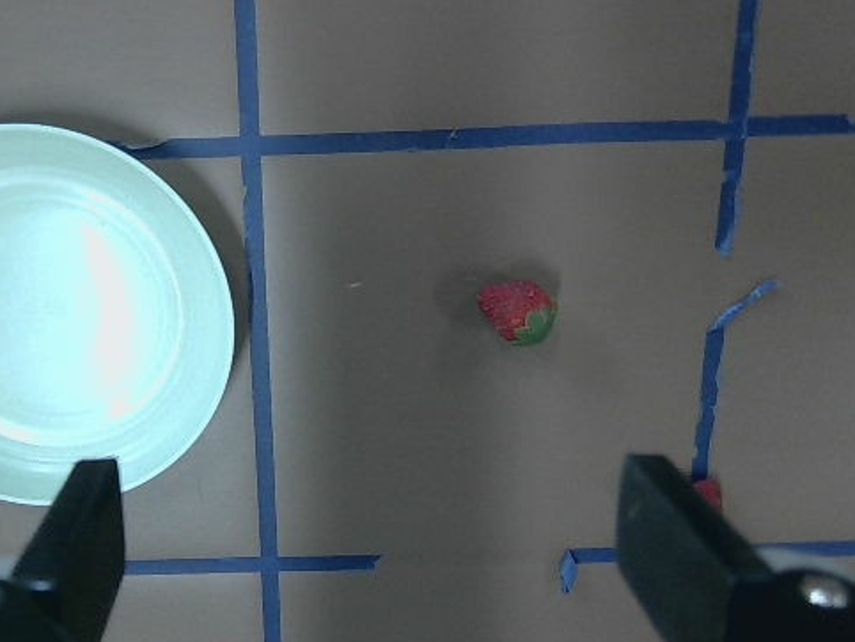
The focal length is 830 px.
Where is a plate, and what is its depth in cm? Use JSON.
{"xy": [36, 323], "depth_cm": 42.9}
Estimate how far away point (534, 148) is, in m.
0.41
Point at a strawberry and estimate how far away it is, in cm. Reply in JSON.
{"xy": [520, 311], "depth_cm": 40.1}
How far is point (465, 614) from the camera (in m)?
0.47
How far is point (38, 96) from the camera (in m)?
0.40
